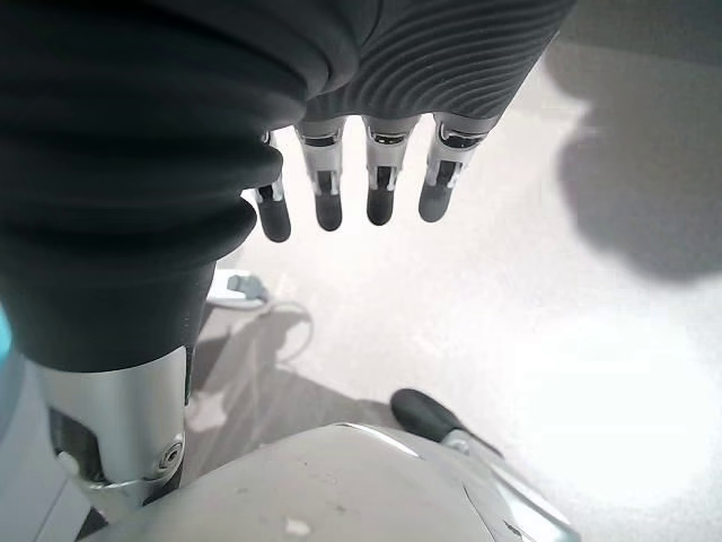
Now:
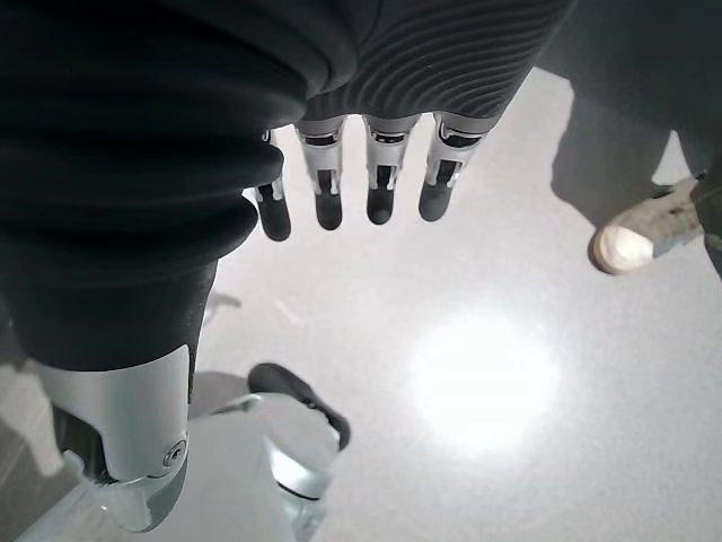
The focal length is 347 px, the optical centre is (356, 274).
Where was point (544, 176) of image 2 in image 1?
out of view
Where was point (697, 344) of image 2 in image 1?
out of view
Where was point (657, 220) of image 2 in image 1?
out of view
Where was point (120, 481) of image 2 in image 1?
on the gripper
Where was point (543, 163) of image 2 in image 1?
out of view
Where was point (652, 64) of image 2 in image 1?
out of view
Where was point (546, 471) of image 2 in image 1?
out of view
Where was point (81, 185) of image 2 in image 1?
on the gripper
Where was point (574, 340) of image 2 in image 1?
out of view
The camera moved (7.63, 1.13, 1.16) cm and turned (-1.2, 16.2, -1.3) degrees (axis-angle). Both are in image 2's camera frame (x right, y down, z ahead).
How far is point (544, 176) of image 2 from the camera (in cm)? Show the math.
In image 1: out of view, so can't triangulate
Depth by eye ≈ 66.5 cm
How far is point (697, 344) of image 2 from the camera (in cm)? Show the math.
In image 1: out of view, so can't triangulate
Depth by eye ≈ 61.0 cm
